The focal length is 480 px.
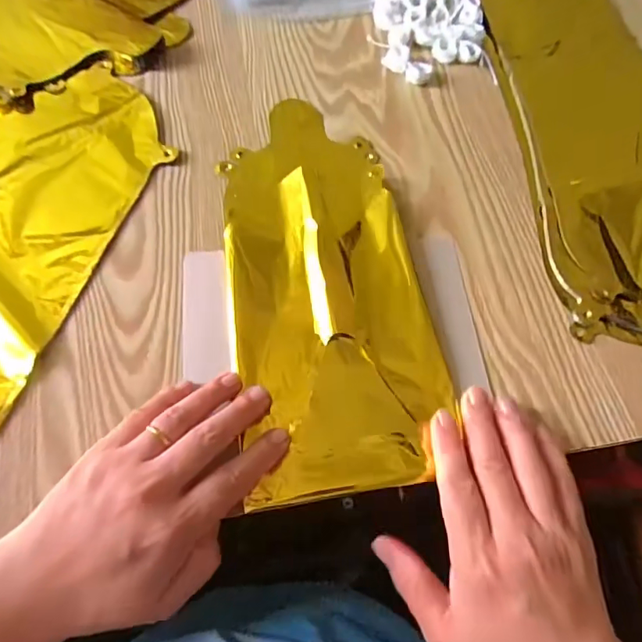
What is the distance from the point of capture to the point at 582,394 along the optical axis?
31.2cm

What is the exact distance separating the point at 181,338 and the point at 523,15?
46.8cm

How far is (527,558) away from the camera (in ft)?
0.77

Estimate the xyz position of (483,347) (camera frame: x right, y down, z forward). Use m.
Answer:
(0.108, 0.017, 0.321)

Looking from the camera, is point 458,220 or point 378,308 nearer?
point 378,308

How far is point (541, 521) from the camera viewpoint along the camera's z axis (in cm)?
24.8

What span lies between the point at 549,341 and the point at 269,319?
0.620 ft

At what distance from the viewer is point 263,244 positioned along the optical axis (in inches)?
13.07

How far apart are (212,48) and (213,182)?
0.15 m

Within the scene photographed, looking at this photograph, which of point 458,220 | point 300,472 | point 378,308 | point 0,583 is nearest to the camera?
point 0,583

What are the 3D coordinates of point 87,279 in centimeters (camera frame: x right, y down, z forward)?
(-16.0, -2.9, 32.9)

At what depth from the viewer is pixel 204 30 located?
42.8 cm

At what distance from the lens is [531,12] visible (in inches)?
19.08

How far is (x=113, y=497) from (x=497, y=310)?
0.856ft

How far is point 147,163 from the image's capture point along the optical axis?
0.36 m

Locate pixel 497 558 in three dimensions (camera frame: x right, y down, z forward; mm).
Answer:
(86, 116, 236)

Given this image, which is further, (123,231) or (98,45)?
(98,45)

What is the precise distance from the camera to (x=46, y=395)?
297 millimetres

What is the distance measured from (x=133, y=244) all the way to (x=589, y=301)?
1.057 feet

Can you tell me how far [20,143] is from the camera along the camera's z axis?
373mm

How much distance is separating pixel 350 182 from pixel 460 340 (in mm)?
139

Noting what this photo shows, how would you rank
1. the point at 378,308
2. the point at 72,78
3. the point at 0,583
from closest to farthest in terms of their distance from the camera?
the point at 0,583
the point at 378,308
the point at 72,78

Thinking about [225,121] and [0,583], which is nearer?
[0,583]
